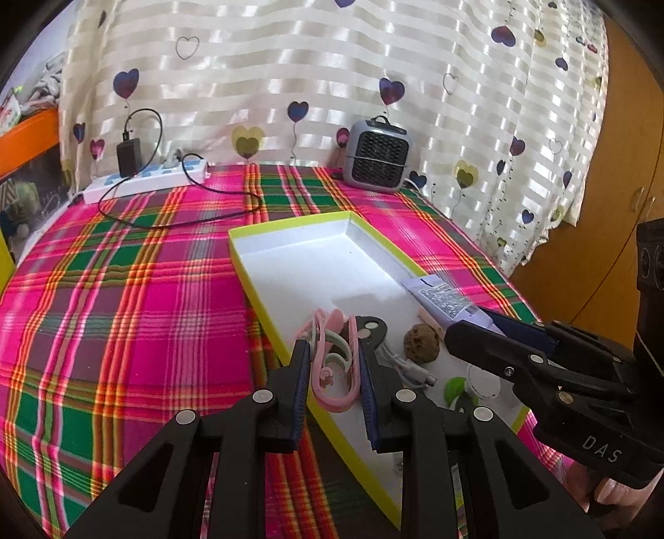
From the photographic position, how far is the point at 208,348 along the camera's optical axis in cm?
17.2

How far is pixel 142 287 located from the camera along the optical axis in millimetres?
196

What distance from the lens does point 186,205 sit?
0.315 metres

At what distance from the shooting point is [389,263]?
268 mm

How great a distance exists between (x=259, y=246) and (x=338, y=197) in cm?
20.6

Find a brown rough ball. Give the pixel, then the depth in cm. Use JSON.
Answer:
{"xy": [421, 344], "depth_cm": 18.0}

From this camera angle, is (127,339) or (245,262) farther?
(245,262)

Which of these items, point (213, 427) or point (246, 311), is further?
point (246, 311)

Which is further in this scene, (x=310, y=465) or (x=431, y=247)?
(x=431, y=247)

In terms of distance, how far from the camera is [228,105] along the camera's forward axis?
1.202ft

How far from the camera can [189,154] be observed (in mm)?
383

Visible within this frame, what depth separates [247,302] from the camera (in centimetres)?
21.2

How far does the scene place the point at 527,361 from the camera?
0.266ft

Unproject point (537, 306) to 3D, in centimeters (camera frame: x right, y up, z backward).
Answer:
(81.7, -9.5, -77.7)

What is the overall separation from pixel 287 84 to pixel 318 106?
0.077 metres

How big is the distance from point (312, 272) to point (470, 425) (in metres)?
0.209

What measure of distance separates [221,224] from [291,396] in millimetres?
270

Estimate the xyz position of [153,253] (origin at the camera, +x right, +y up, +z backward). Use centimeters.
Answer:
(-19.7, 3.3, -23.3)

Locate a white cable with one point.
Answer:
(409, 366)
